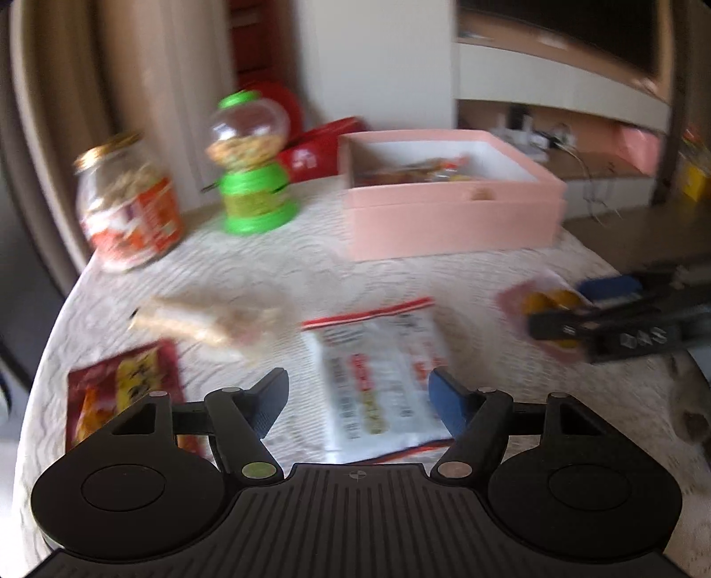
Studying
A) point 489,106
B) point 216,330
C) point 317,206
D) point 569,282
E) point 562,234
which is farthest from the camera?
point 489,106

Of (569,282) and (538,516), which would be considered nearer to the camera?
(538,516)

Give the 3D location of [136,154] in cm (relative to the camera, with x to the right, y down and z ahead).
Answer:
(-23.4, -14.8, 27.4)

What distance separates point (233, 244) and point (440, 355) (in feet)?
0.789

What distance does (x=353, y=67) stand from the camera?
2.481 feet

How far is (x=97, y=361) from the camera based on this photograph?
0.207m

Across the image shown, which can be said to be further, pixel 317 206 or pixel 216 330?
pixel 317 206

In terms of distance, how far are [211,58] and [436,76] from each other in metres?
0.633

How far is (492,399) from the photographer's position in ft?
0.312

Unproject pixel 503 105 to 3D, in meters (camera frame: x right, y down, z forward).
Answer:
(0.669, -0.861, 1.230)

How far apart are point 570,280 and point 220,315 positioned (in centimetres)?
27.8

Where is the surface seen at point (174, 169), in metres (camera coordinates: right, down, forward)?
(-0.409, -0.280, 0.630)

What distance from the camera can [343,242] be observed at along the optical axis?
30.8 centimetres

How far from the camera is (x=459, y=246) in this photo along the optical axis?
10.95 inches

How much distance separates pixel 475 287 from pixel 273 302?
156mm

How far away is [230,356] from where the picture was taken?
210 millimetres

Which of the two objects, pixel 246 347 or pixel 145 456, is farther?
pixel 246 347

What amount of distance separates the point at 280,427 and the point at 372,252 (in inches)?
6.43

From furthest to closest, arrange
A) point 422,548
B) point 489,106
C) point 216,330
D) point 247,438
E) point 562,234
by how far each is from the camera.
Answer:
point 489,106 → point 562,234 → point 216,330 → point 247,438 → point 422,548

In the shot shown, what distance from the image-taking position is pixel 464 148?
1.304ft

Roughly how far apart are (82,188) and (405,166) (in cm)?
39.0

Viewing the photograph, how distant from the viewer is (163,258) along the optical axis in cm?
31.5

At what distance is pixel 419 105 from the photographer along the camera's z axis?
867 mm
